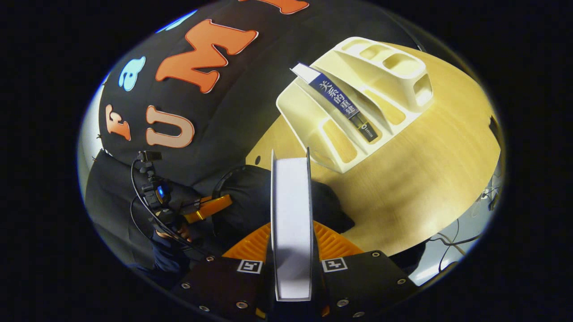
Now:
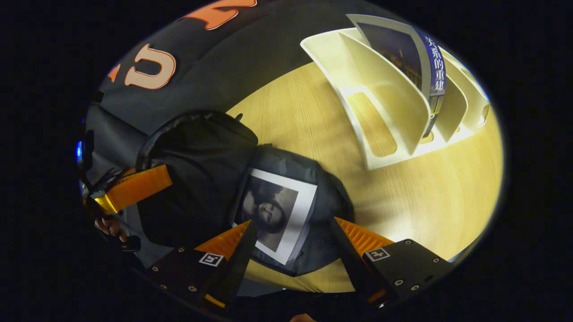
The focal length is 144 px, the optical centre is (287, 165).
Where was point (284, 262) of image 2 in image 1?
hidden
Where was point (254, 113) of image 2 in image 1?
[268, 153]
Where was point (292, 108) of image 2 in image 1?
[291, 144]
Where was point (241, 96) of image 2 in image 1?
[253, 141]
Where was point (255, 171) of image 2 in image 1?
hidden
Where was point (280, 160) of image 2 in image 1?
hidden
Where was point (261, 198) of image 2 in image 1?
hidden
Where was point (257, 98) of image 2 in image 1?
[266, 141]
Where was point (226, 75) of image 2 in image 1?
[236, 129]
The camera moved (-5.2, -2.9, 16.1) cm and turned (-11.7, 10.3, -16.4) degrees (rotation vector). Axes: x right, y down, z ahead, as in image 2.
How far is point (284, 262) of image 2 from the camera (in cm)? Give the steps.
In image 1: hidden, so can't triangulate
Depth: about 20.6 cm
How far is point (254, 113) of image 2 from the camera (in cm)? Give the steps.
In image 1: (268, 153)
Lens distortion: too large to triangulate
Depth: about 48.1 cm
